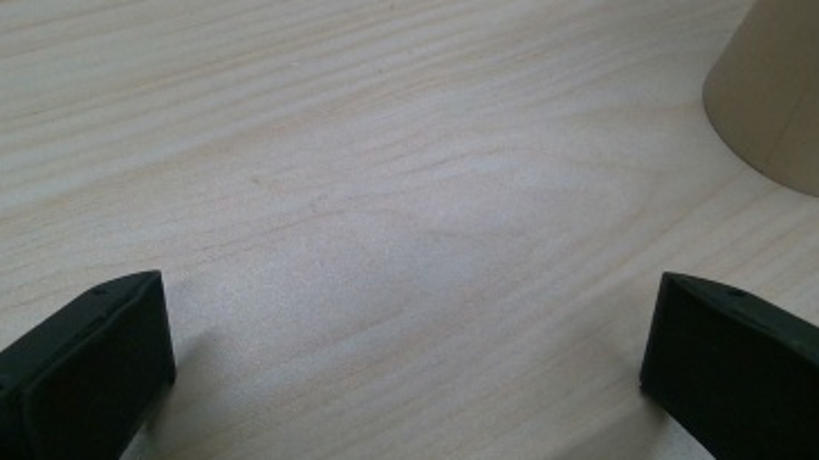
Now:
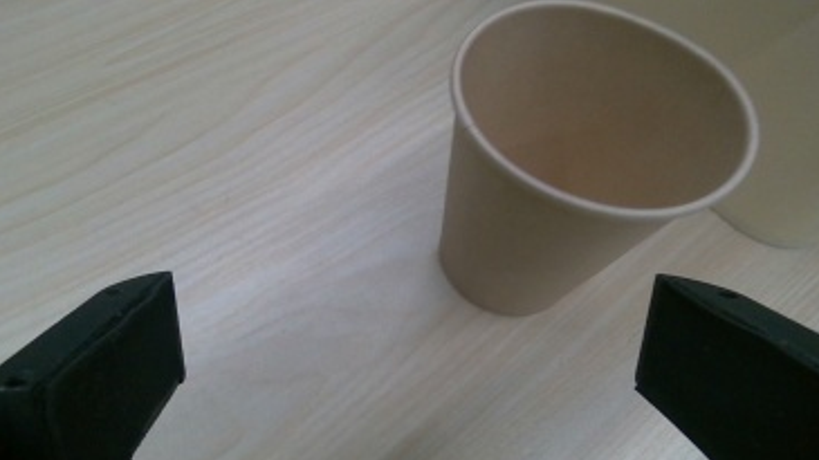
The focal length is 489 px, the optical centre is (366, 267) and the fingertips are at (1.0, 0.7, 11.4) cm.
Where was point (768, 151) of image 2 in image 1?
out of view
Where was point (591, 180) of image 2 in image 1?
out of view
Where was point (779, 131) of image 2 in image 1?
out of view
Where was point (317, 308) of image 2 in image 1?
[522, 149]
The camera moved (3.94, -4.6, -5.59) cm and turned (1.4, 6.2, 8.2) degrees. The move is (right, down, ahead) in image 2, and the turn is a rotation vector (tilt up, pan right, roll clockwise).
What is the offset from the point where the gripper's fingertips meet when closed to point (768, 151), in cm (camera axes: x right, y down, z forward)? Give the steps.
In image 1: out of view, so can't triangulate
Depth by eye ≈ 17.7 cm
Right of the camera ≈ 14.7 cm
Down from the camera ≈ -4.3 cm
Offset = (right, down, depth) − fingertips = (14.7, -4.3, 17.7) − (1.0, 0.7, 11.4) = (13.7, -5.0, 6.3) cm
Between the fingers? no
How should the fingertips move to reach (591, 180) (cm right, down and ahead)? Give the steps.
In image 1: out of view, so can't triangulate
Depth by eye ≈ 17.6 cm
Right of the camera = (x − centre x) × depth / focal length = (591 − 366) × 17.6 / 489 = 8.1 cm
Down from the camera = (y − centre y) × depth / focal length = (180 − 267) × 17.6 / 489 = -3.1 cm
Offset = (right, down, depth) − fingertips = (8.1, -3.1, 17.6) − (1.0, 0.7, 11.4) = (7.1, -3.8, 6.2) cm
Between the fingers? no
